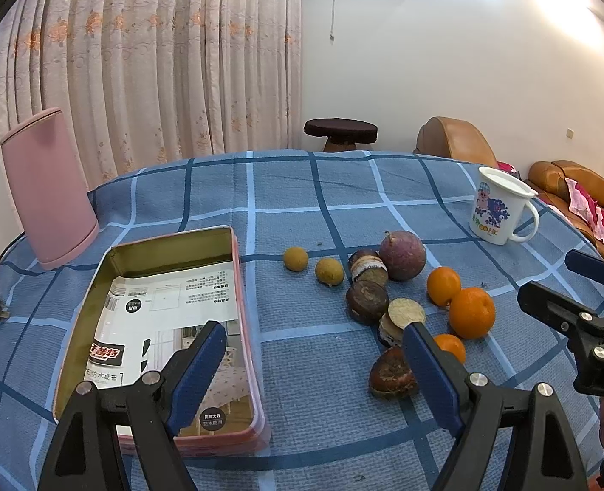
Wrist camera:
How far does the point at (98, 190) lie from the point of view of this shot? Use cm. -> around 37.1 centimetres
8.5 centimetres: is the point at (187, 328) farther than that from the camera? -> yes
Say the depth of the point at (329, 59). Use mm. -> around 2047 millimetres
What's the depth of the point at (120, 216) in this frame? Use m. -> around 0.368 metres
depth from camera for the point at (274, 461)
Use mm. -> around 120 millimetres
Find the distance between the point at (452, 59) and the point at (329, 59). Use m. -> around 1.178 metres
